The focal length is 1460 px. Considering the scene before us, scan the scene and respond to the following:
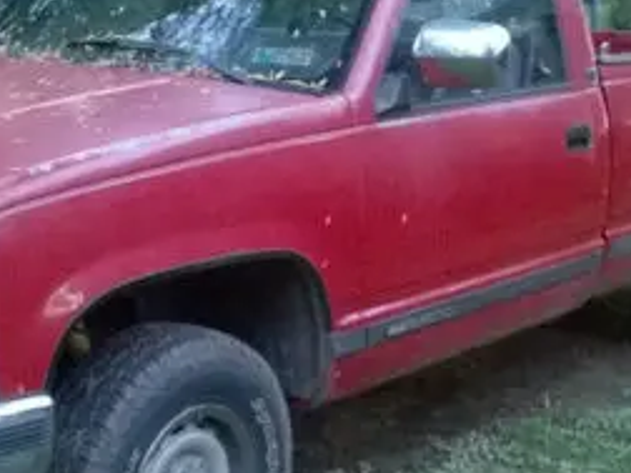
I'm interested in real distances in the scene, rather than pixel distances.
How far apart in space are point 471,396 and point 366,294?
1803 millimetres

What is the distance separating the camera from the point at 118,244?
337 centimetres

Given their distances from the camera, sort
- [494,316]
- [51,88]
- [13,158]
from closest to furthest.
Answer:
[13,158] < [51,88] < [494,316]

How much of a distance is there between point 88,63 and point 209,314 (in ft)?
2.77

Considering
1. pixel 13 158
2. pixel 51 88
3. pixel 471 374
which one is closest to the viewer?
pixel 13 158

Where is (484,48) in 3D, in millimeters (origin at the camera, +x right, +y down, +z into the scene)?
(486, -541, 4224)

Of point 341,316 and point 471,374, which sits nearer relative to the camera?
point 341,316

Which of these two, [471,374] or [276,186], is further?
[471,374]

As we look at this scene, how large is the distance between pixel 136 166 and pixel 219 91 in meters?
0.65

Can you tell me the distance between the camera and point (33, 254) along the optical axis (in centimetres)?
316

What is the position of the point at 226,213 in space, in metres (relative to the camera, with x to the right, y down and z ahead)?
(-0.22, -0.06, 3.65)

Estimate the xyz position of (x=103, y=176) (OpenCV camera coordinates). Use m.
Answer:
(-0.49, -0.14, 3.33)

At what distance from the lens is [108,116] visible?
3677 mm

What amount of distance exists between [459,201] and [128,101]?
116cm

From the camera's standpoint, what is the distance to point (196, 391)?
3.67 m

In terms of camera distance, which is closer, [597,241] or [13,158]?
[13,158]

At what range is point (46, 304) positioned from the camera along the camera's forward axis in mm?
3208

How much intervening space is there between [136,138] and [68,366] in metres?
0.65

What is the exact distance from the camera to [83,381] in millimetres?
3543

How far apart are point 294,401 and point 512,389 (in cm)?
194

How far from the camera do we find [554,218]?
16.4ft

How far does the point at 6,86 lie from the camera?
4049mm

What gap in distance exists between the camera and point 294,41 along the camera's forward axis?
431 centimetres
